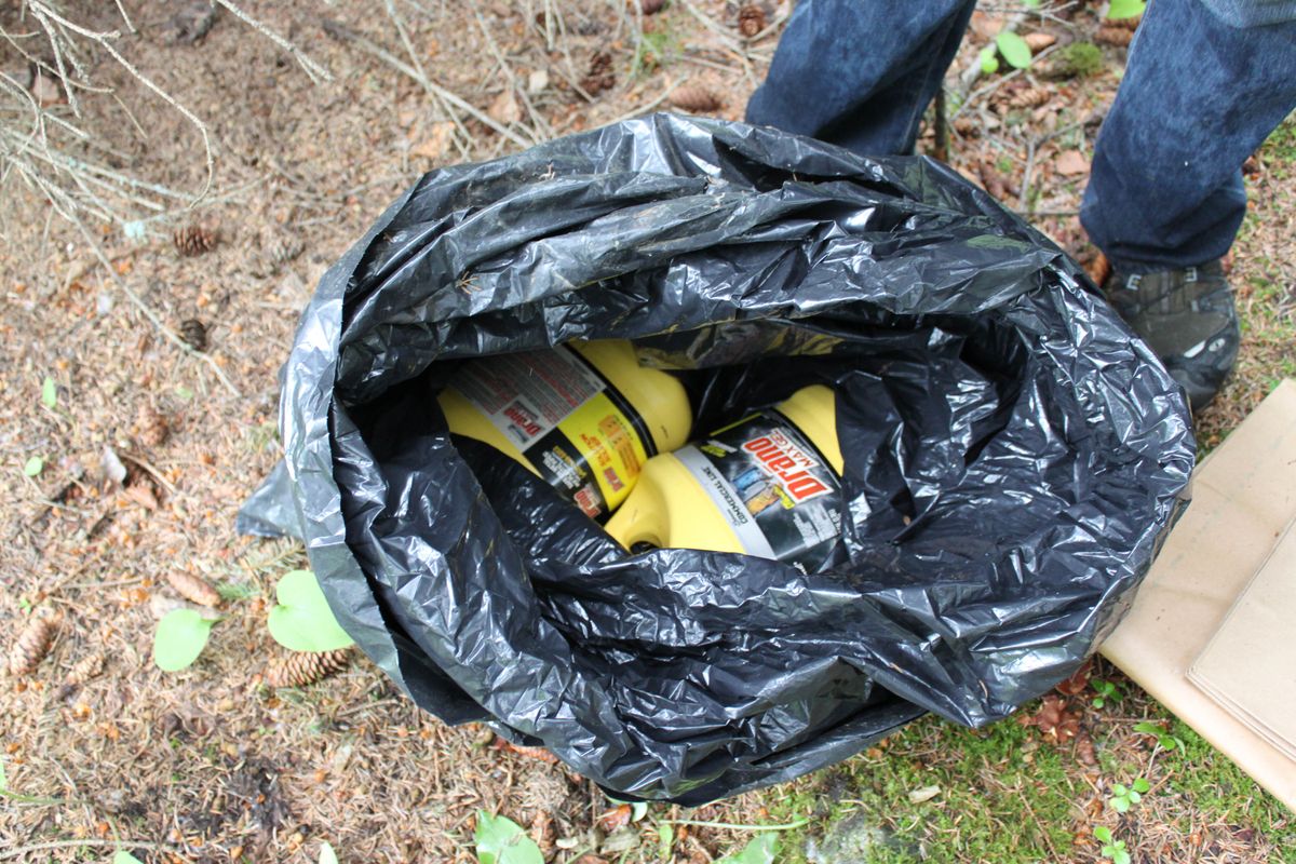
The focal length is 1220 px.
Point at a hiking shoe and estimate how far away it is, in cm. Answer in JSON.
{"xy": [1184, 323], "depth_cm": 106.0}
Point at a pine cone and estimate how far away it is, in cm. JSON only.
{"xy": [306, 667], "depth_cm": 98.5}
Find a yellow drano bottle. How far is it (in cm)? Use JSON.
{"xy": [571, 415], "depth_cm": 98.8}
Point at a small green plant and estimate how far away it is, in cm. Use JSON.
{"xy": [305, 616], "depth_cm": 96.7}
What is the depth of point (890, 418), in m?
1.015
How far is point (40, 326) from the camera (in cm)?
115.3
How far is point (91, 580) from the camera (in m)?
1.046
